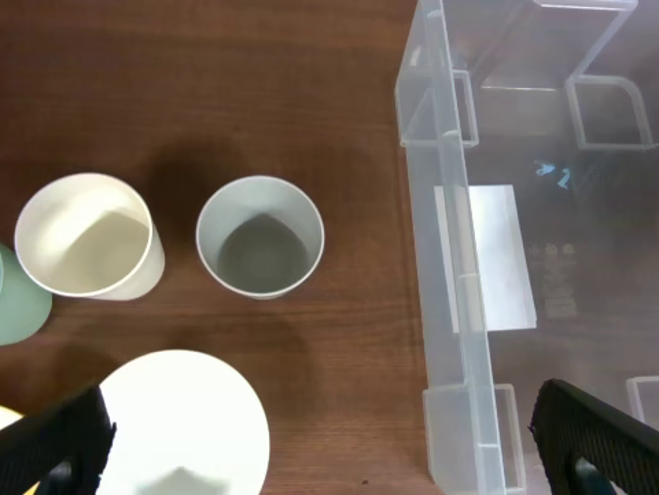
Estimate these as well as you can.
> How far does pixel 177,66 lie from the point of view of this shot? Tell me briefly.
Roughly 394 millimeters from the viewpoint.
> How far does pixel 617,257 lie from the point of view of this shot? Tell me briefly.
Roughly 390 millimeters from the viewpoint.
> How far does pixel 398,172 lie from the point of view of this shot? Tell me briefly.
Roughly 390 millimeters from the viewpoint.
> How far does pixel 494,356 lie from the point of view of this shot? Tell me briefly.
Roughly 355 millimeters from the viewpoint.
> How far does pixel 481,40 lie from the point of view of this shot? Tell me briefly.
Roughly 372 millimeters from the viewpoint.
